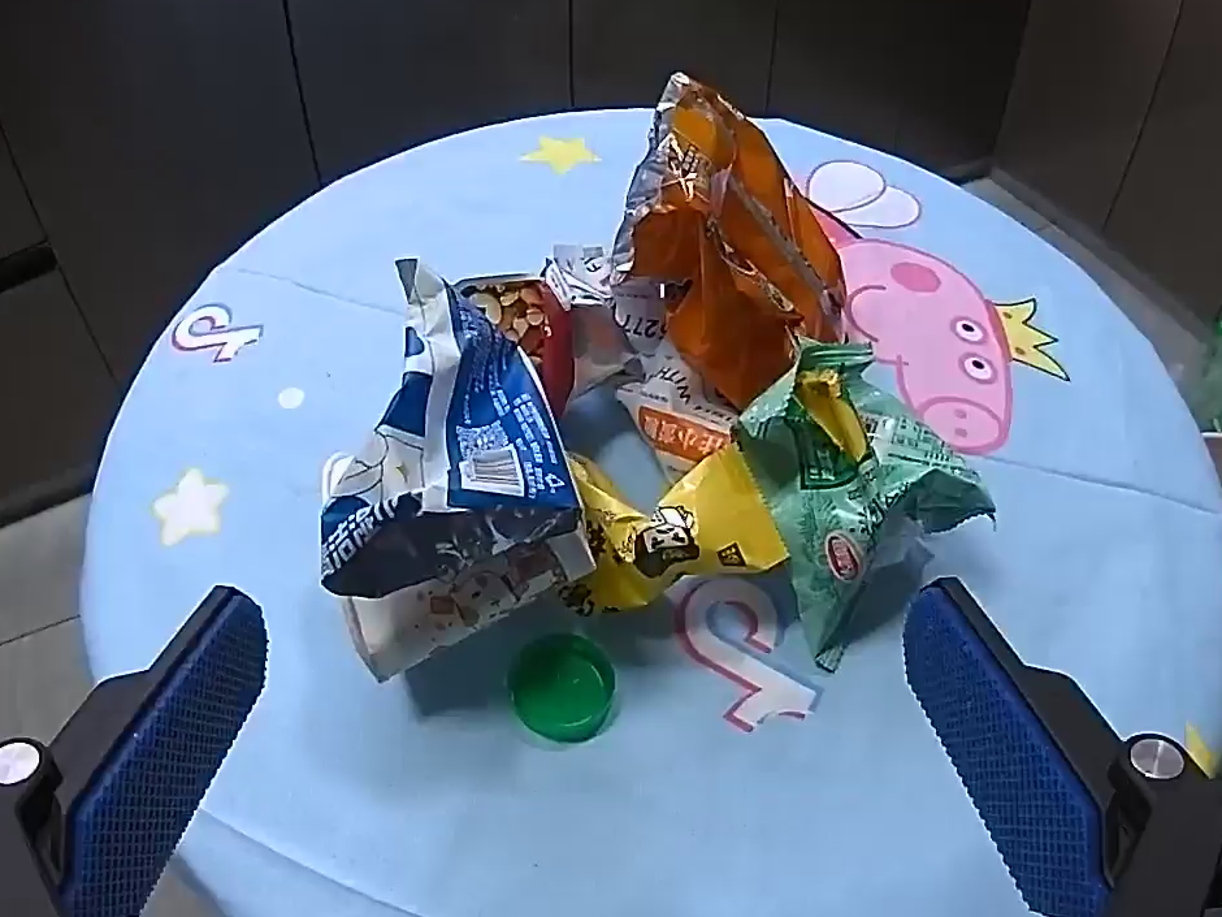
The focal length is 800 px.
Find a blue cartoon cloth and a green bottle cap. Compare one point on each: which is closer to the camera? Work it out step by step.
Blue cartoon cloth: pixel (744, 870), depth ≈ 21.7 cm
Green bottle cap: pixel (564, 684), depth ≈ 26.6 cm
Comparison: 21.7 < 26.6
Answer: blue cartoon cloth
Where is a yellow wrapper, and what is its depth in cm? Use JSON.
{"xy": [679, 532], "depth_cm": 25.6}
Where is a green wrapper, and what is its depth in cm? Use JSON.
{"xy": [861, 493], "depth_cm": 25.9}
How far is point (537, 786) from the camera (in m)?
0.240
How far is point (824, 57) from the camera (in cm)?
117.1
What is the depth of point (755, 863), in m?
0.218
